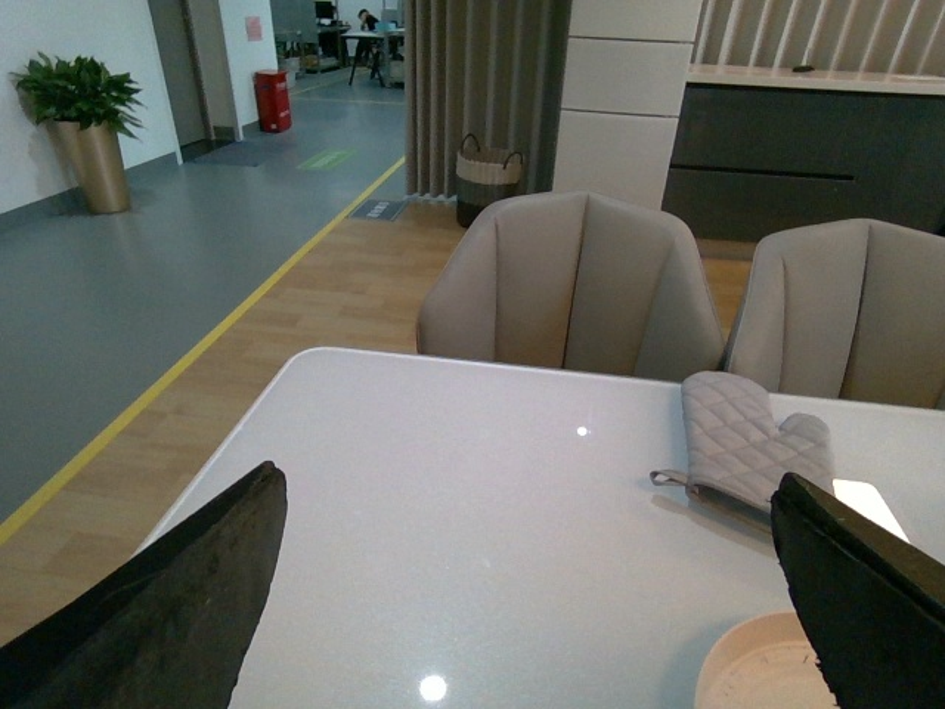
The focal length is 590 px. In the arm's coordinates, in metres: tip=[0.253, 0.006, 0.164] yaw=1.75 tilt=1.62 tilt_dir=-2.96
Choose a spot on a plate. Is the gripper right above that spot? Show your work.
Plate: pixel (744, 672)
Where the gripper would land: below the image
Error right in the image ≈ 0.197 m
Error up in the image ≈ 0.189 m
Image right, in the arm's axes = (cos(yaw), sin(yaw)) = (cos(1.75), sin(1.75)) = (-0.178, 0.984)
Image up, in the arm's axes = (-sin(yaw), cos(yaw)) = (-0.984, -0.178)
Move = error right × image right + error up × image up = 0.197 × (-0.178, 0.984) + 0.189 × (-0.984, -0.178) = (-0.221, 0.160) m
New position = tip + move = (0.253, 0.006) + (-0.221, 0.160) = (0.032, 0.166) m
Length of the move = √((-0.221)² + 0.160²) = 0.273 m
Lined up (within 0.02 m)? 0.273 ≥ 0.02, so no
